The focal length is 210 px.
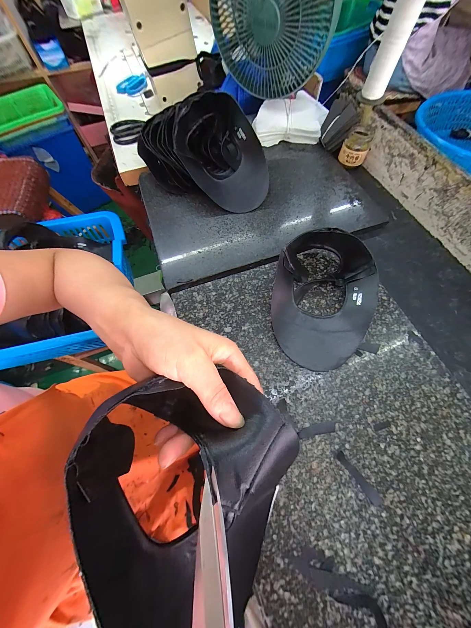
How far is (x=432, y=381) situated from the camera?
0.996ft

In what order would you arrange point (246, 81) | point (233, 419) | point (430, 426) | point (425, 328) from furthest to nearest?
point (246, 81) → point (425, 328) → point (430, 426) → point (233, 419)

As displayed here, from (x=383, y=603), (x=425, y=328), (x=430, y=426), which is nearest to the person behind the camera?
(x=383, y=603)

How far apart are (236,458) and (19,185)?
4.838ft

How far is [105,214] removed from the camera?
657 mm

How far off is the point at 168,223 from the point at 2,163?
1209 millimetres

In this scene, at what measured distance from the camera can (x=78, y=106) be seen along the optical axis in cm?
159.0

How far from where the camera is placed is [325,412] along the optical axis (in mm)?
288

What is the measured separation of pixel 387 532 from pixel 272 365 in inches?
8.61

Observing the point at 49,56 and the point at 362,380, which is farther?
the point at 49,56

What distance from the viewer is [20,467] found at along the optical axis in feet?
0.599

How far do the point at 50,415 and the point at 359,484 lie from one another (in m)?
0.362

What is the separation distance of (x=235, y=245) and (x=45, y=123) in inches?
71.16

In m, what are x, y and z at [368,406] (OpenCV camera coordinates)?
(0.183, 0.127, 0.291)

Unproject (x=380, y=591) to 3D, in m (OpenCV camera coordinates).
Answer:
(0.150, 0.287, 0.219)

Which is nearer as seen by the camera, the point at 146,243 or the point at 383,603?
the point at 383,603

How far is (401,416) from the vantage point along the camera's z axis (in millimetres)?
286

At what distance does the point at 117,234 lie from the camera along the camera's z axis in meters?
0.600

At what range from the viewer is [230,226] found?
0.443m

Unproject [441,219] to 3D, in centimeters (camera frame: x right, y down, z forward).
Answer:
(40.9, -18.8, 42.2)

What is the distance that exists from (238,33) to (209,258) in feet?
1.573

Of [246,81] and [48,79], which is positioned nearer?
[246,81]

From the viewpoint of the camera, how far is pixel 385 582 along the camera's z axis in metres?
0.222
